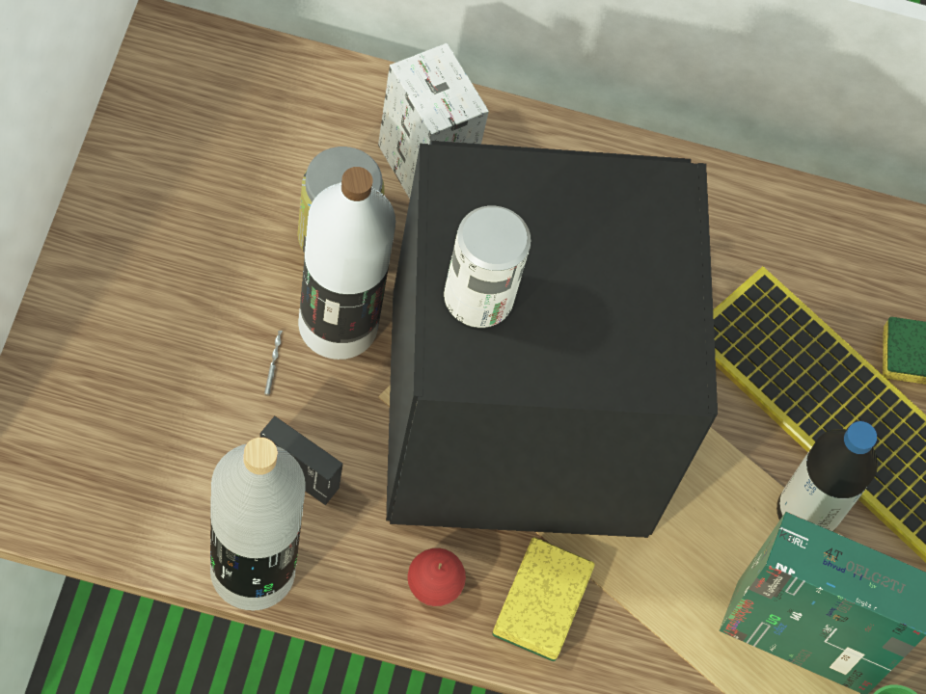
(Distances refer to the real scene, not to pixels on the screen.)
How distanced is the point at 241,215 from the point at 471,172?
407 mm

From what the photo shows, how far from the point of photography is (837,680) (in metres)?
2.157

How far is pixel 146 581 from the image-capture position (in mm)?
2130

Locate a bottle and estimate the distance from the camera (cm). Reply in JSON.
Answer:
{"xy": [256, 524], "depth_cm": 191.8}

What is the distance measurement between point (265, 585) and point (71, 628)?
1.007 m

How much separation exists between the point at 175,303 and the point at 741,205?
26.17 inches

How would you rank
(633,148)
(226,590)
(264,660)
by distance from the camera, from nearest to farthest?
1. (226,590)
2. (633,148)
3. (264,660)

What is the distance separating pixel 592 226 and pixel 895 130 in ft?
1.865

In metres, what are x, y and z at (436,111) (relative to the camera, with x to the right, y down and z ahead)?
(-0.028, -0.253, 2.222)

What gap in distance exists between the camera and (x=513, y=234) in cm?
184.9

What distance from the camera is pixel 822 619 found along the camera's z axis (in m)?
2.045

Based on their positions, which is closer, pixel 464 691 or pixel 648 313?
pixel 648 313

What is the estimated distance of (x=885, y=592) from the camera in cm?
199.3

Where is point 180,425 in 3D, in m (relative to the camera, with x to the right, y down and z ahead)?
(-0.301, 0.084, 2.210)

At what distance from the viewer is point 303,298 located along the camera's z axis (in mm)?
2201

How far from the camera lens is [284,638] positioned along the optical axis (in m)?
3.018

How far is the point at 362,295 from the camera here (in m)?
2.137

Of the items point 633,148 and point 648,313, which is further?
point 633,148
